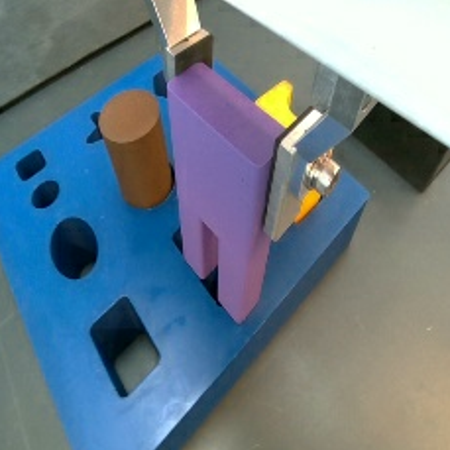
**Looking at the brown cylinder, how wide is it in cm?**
3.4

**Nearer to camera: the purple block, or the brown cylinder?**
purple block

